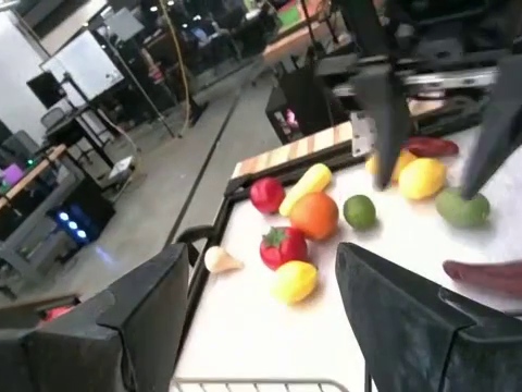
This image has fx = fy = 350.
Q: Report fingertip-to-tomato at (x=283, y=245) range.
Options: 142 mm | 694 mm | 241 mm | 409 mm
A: 409 mm
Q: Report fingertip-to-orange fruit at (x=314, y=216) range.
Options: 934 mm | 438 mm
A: 438 mm
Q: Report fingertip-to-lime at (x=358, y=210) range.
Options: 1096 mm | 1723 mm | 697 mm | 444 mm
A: 444 mm
